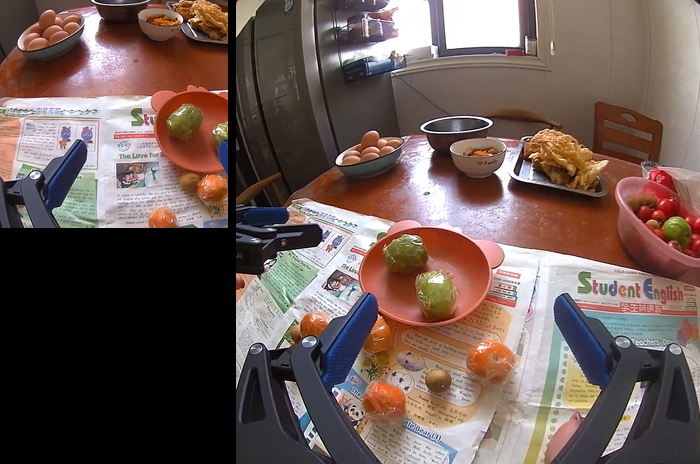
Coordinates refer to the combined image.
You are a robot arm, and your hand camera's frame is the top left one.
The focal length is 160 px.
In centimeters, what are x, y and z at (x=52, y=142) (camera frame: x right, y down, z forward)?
(-9.8, 4.6, 24.4)

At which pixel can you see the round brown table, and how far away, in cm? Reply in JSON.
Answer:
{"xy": [125, 66], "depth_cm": 32.4}

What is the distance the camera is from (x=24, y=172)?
219 millimetres

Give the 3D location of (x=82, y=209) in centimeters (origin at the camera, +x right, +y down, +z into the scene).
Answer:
(-4.8, 12.6, 18.9)

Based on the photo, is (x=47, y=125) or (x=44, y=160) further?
(x=47, y=125)

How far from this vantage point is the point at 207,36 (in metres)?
0.372

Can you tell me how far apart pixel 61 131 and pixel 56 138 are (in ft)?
0.042

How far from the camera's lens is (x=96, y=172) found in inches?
8.48

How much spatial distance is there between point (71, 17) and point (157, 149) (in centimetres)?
37.9

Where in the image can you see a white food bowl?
[160, 24]

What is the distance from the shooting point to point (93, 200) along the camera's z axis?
0.641ft

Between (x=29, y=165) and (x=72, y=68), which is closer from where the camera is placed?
(x=29, y=165)

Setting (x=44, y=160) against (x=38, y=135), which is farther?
(x=38, y=135)

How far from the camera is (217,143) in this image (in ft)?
0.621

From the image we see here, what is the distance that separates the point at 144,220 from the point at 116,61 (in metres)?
0.294

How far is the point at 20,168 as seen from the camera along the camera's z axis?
22.3 centimetres

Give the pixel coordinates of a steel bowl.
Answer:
(121, 3)

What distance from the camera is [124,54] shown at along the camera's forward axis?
34.7cm

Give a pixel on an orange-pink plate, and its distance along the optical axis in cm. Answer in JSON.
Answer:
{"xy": [194, 153], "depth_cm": 21.0}

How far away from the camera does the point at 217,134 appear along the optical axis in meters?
0.190

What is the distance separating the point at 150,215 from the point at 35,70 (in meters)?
0.362
